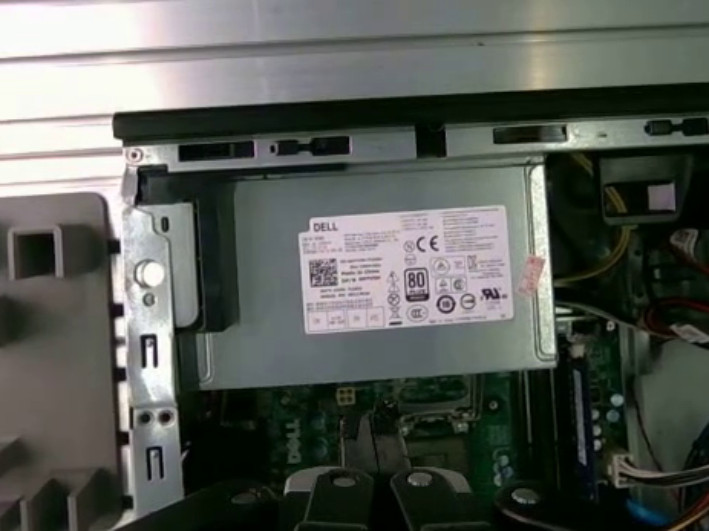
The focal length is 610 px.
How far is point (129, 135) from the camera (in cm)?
20.9
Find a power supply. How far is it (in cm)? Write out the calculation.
Pixel: (383, 279)
Opposite edges: (236, 282), (531, 264)
Apparent size = √((531 − 236)² + (282 − 264)²) = 296 px
True size ≈ 10.9 cm
Distance = focal length × true size / apparent size = 610 × 10.9 / 296 = 22.5 cm
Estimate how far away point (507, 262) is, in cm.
22.5
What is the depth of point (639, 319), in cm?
36.3
